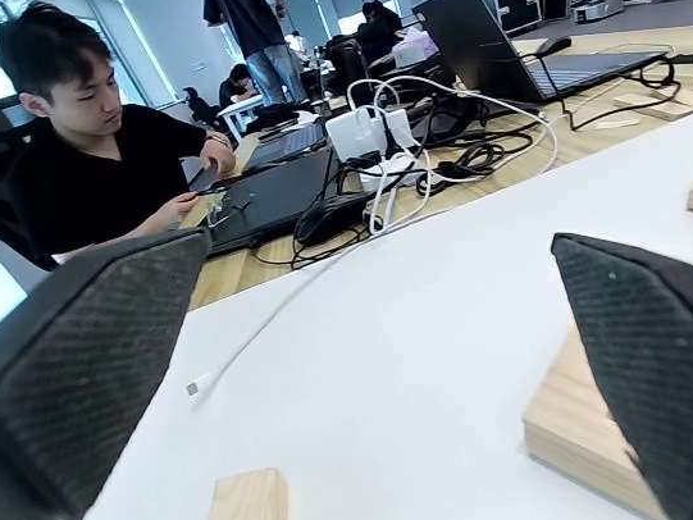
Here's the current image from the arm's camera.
(1) Could you tell me how long the mouse near (x=333, y=214) is in the real world? Round it. Write numbers in words.
Solution: eleven centimetres
(2) Which is further into the scene, the mouse near (x=333, y=214) or the small wooden block near (x=250, y=501)?
Solution: the mouse
(3) I need the actual distance from the mouse near (x=333, y=214) to the small wooden block near (x=250, y=501), not the on-screen one. Round it. Write numbers in words.
Solution: thirty-four centimetres
(4) Jaw opening for the mouse near (x=333, y=214)? Round it. Write numbers in words.
Solution: five centimetres
